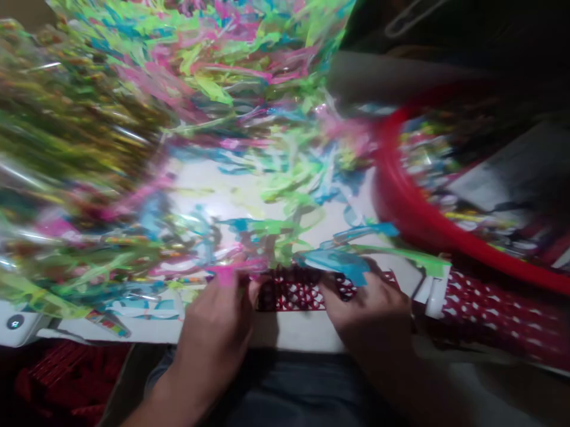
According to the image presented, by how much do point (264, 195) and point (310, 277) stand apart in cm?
18.2

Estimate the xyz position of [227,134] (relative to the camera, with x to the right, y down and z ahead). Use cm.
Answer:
(-11.2, -20.0, 34.9)

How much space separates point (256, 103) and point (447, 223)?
36.1 cm

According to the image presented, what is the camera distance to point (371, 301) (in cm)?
18.3

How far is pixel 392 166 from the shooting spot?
0.720 ft

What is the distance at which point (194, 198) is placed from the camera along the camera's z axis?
1.017 ft

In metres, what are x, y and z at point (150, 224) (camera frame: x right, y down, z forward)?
(-0.181, 0.020, 0.229)

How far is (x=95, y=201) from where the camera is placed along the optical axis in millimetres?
215

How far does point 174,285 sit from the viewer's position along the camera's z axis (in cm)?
20.5

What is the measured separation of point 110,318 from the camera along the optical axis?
21.6 centimetres

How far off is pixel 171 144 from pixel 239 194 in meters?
0.187

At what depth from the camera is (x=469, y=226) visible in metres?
0.193

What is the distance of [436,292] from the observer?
212 millimetres

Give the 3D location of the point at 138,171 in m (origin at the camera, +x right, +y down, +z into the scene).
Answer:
(-0.256, -0.098, 0.294)

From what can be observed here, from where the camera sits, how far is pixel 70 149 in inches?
8.16
